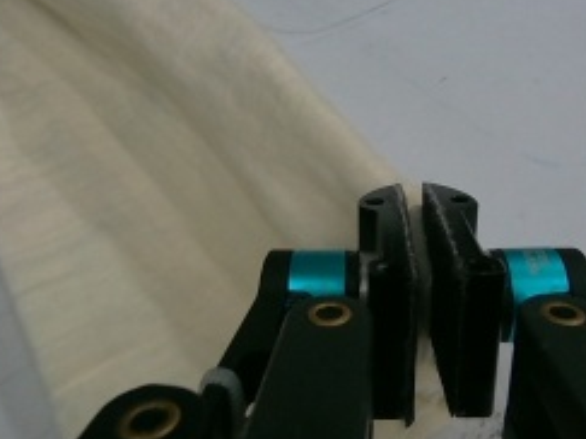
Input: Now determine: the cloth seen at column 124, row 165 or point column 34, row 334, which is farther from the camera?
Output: cloth seen at column 124, row 165
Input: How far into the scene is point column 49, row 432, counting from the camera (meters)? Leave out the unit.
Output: 0.136
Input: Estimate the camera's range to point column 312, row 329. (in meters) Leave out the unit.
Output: 0.068
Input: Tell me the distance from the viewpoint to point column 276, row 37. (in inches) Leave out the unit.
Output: 9.4
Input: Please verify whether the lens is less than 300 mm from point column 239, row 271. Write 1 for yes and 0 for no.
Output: 1
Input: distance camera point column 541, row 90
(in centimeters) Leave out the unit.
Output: 20.8
